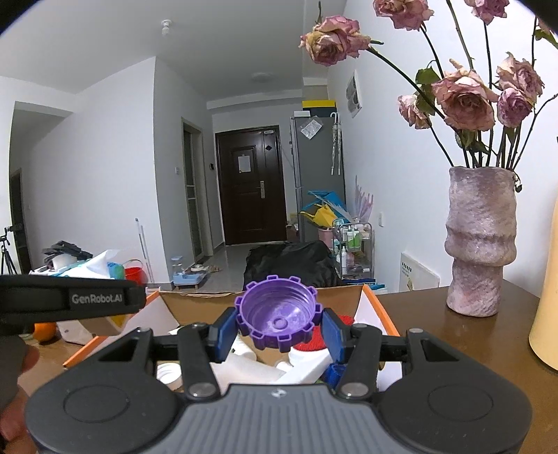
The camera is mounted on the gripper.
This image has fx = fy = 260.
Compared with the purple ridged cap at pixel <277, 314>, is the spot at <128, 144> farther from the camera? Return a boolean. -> true
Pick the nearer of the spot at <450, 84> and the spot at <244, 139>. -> the spot at <450, 84>
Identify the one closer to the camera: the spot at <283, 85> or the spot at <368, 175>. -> the spot at <368, 175>
